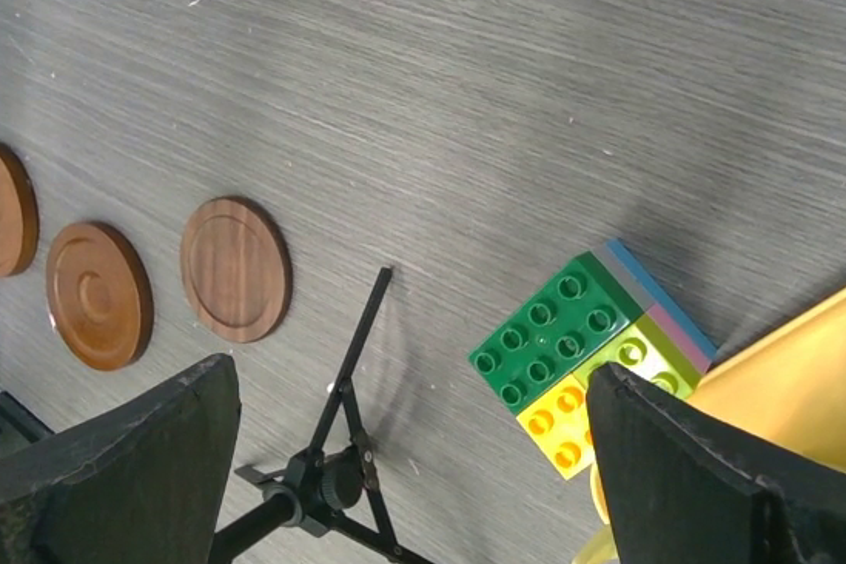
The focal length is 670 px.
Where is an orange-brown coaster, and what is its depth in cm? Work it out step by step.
Location: (99, 288)
Endpoints: (85, 223), (114, 368)
Size in pixels = √((114 − 85)² + (368 − 223)²) = 148 px
Physical size ≈ 10.6 cm
Distance = focal length × physical size / size in pixels = 670 × 10.6 / 148 = 48.0 cm
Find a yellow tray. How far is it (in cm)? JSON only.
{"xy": [806, 389], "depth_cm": 26.4}
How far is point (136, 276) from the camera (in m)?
0.453
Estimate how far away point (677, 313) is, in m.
0.277
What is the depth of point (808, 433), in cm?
26.7
